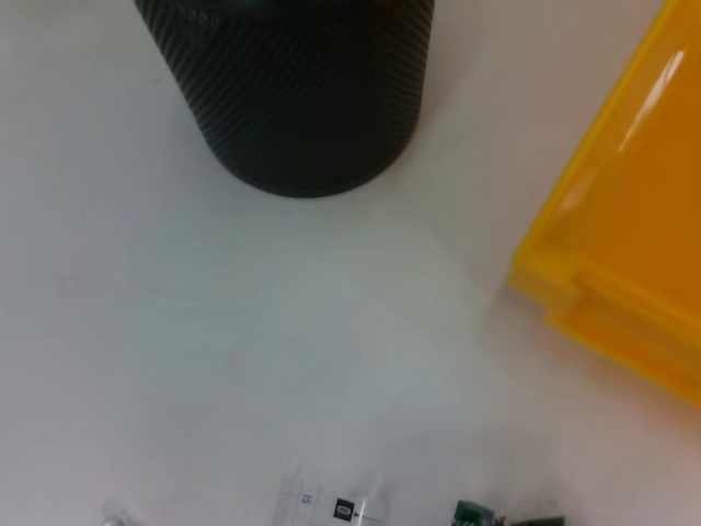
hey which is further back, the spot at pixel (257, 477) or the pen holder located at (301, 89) the spot at pixel (257, 477)
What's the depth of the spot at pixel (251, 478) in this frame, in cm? approx. 19.9 cm
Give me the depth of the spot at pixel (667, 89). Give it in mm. approx. 229 mm
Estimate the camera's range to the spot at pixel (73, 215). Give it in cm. approx. 22.6 cm
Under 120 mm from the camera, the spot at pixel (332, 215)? no
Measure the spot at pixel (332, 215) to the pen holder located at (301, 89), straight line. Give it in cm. approx. 6.7 cm
